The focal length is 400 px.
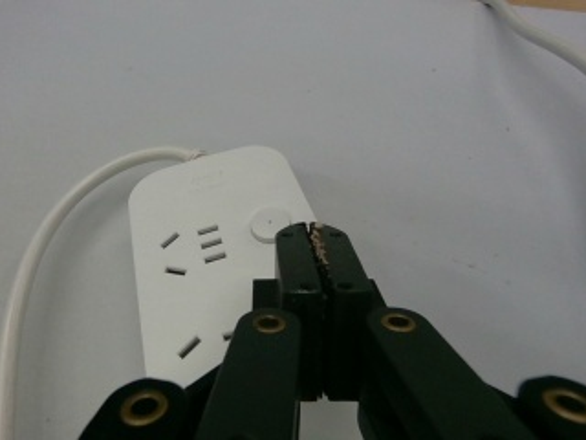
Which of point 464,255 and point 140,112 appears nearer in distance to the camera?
point 464,255

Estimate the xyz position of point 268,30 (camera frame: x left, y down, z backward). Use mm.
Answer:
(19, -141, -294)

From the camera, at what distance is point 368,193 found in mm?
194

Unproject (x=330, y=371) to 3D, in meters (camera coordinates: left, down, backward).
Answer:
(-0.007, 0.029, -0.078)

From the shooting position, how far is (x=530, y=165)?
0.200 m

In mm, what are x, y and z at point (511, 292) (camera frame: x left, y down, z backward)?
(-86, 28, -161)

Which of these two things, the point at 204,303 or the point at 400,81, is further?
the point at 400,81

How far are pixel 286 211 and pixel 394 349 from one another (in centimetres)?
9.1

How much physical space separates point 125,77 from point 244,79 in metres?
0.083

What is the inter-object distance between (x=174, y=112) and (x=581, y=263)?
218 millimetres

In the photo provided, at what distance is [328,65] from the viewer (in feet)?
0.856

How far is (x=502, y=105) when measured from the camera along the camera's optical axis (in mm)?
229

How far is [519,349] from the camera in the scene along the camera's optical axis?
0.147 m

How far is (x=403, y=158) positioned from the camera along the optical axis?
20.7 centimetres

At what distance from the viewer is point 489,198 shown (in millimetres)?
189

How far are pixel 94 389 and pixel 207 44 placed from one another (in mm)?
238

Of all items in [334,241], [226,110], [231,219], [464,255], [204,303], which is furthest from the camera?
[226,110]

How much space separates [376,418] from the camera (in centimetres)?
6.9

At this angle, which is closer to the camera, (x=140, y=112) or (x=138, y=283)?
(x=138, y=283)

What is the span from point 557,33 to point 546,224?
0.166 metres

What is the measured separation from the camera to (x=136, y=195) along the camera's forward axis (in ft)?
0.522

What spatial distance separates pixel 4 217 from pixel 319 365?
19.4 centimetres

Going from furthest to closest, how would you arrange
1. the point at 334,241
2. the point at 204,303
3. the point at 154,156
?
the point at 154,156
the point at 204,303
the point at 334,241
